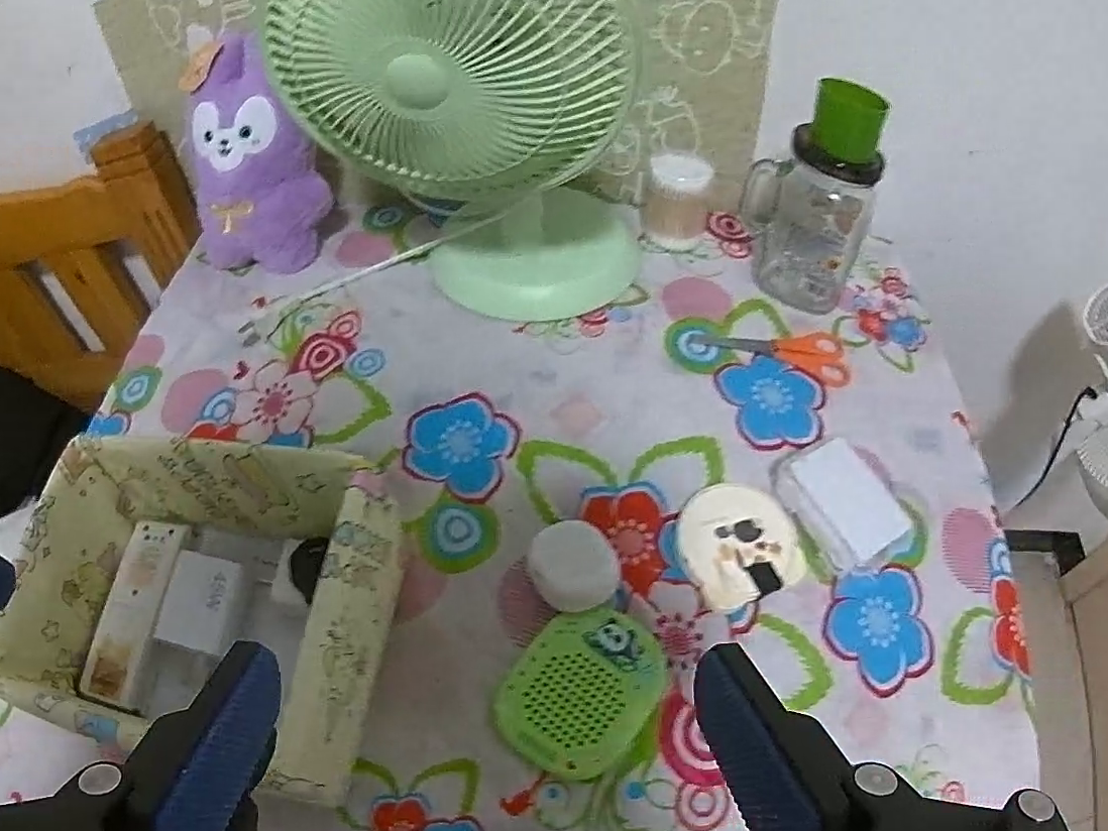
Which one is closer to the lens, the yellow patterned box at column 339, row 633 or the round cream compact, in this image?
The yellow patterned box.
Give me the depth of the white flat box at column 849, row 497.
32.0 cm.
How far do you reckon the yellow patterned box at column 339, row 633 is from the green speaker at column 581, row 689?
12.9 cm.
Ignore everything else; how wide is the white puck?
4.6 cm.
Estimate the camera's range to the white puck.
32.4 cm.
